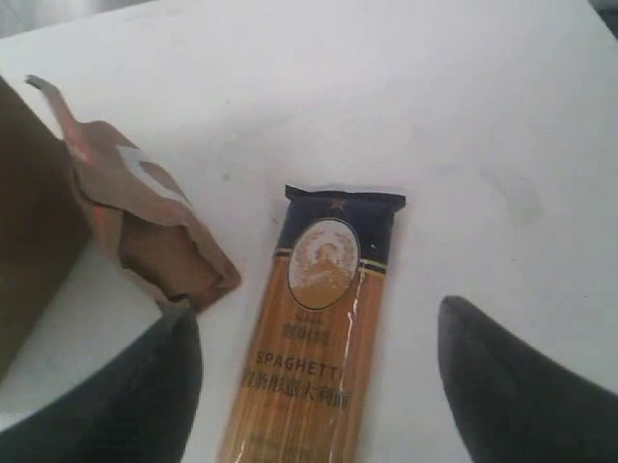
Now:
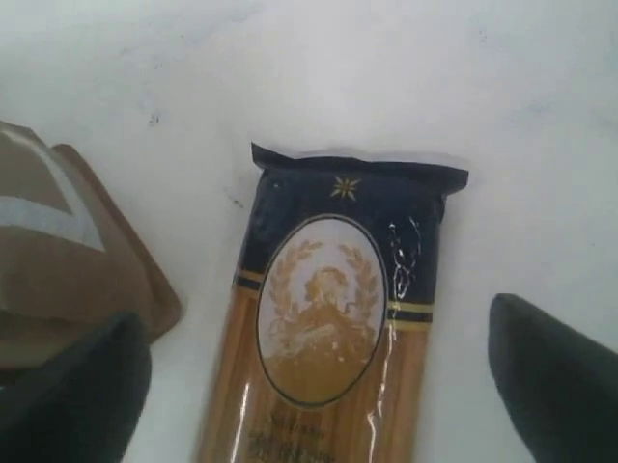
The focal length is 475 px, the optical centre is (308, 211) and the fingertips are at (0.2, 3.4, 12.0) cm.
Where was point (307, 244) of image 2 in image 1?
[316, 233]
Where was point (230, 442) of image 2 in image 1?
[271, 331]
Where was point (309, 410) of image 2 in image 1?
[316, 311]
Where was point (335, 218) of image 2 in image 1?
[332, 219]
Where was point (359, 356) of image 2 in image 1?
[344, 284]
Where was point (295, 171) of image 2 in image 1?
[310, 198]
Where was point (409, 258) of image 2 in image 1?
[373, 238]
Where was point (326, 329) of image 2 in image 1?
[326, 272]
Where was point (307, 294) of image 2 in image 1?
[316, 256]
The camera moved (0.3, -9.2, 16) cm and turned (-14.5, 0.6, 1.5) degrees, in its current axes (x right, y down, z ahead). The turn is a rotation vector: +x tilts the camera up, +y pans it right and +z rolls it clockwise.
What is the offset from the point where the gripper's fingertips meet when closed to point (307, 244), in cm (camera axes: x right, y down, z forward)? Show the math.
In image 1: (316, 233)
Lens distortion: small
Corrected for the turn = (316, 233) rotated by (14.5, -0.6, -1.5) degrees = (310, 111)
Disparity in y = 111 - 244 = -133 px
Pixels from centre = 111 - 211 = -100 px
Depth = (focal length × move down - pixels from centre × move ahead) / disparity = (475 × (-9.2) - (-100) × 16) / (-133) = (-4370 - (-1600)) / (-133) = -2770 / (-133) = 20.8 cm
Right of the camera = (x - centre x) × depth / focal length = (307 - 308) × 20.8 / 475 = 0.0 cm
Down from the camera = (y - centre y) × depth / focal length = (244 - 211) × 20.8 / 475 = 1.4 cm
From the fingertips = (right, down, depth) - fingertips = (0.0, 1.4, 20.8) - (0.2, 3.4, 12.0) = (-0.2, -2.0, 8.8) cm
Between the fingers? no
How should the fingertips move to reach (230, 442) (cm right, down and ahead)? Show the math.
In image 1: (271, 331)
Lens distortion: small
Corrected for the turn = (271, 331) rotated by (14.5, -0.6, -1.5) degrees = (269, 209)
Disparity in y = 209 - 442 = -233 px
Pixels from centre = 209 - 211 = -2 px
Depth = (focal length × move down - pixels from centre × move ahead) / disparity = (475 × (-9.2) - (-2) × 16) / (-233) = (-4370 - (-32)) / (-233) = -4338 / (-233) = 18.6 cm
Right of the camera = (x - centre x) × depth / focal length = (230 - 308) × 18.6 / 475 = -3.1 cm
Down from the camera = (y - centre y) × depth / focal length = (442 - 211) × 18.6 / 475 = 9.0 cm
From the fingertips = (right, down, depth) - fingertips = (-3.1, 9.0, 18.6) - (0.2, 3.4, 12.0) = (-3.3, 5.6, 6.6) cm
Between the fingers? no
